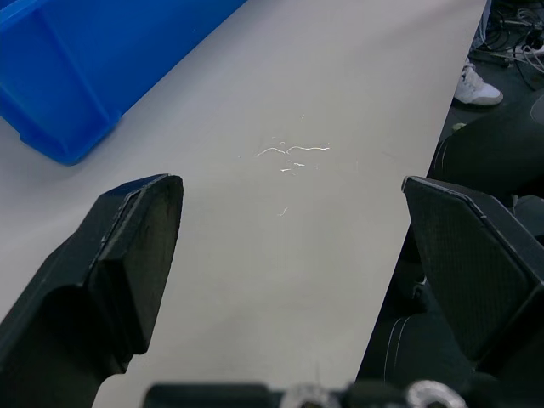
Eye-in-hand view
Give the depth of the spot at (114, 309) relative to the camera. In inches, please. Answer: approximately 2.4 inches
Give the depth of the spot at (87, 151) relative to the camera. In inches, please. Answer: approximately 8.7 inches
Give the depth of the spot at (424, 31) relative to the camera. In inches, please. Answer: approximately 10.8 inches
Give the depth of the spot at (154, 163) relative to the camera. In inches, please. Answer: approximately 8.4 inches
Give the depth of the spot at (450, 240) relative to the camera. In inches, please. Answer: approximately 3.0 inches
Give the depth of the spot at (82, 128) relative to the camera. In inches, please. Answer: approximately 7.8 inches
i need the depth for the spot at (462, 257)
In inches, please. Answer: approximately 2.8 inches
